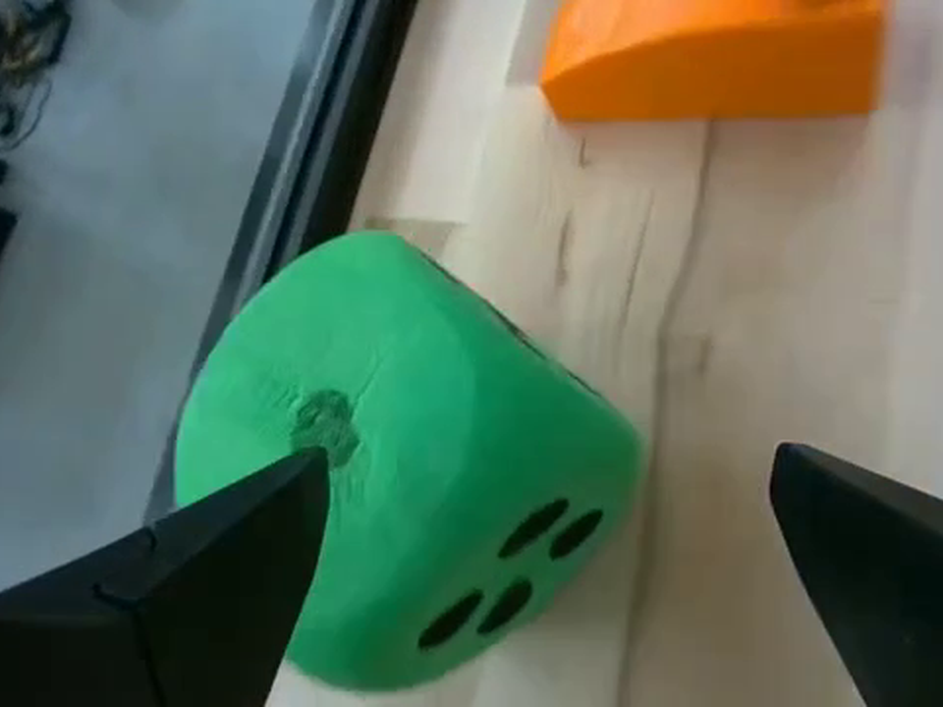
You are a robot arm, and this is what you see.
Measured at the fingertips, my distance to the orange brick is 12 centimetres.
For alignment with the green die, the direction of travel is left.
